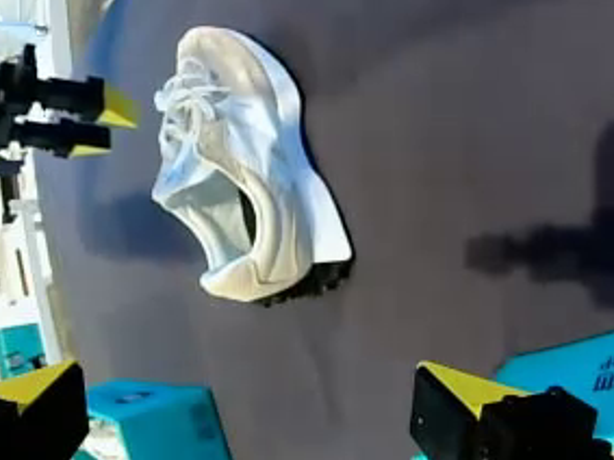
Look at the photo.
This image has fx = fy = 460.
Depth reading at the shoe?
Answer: Roughly 0.356 meters from the viewpoint.
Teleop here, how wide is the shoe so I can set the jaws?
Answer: Maybe 0.142 meters.
